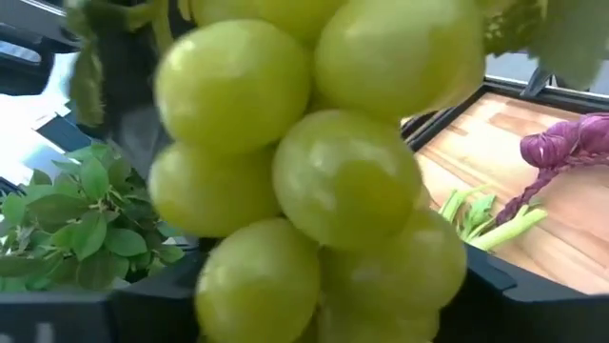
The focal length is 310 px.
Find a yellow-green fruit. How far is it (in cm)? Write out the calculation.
Pixel: (259, 281)
Endpoints: (199, 280), (319, 280)
Apparent size = 319 - 199 = 120 px
True size ≈ 2.2 cm
Distance = focal length * true size / apparent size = 310 * 2.2 / 120 = 5.7 cm
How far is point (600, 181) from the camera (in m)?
0.376
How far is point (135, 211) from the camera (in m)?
0.321
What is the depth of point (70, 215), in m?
0.278
